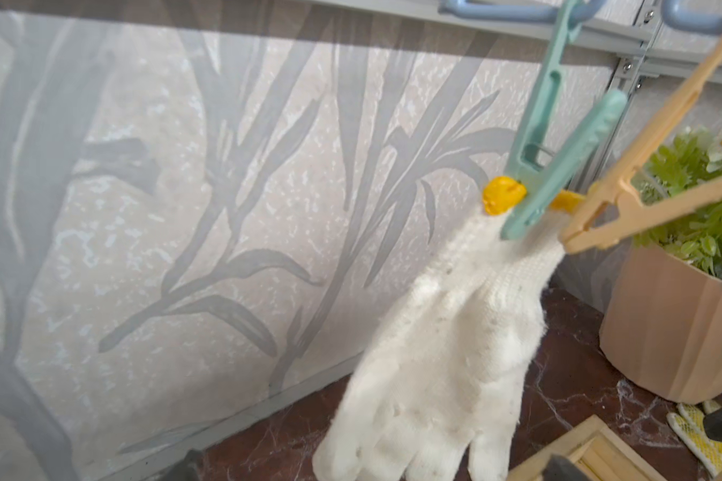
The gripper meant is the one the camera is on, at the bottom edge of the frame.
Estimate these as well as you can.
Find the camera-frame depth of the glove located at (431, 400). Around 20.3 centimetres.
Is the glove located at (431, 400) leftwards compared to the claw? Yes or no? No.
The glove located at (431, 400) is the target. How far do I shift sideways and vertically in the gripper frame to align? Right by 3.4 centimetres, down by 6.3 centimetres.
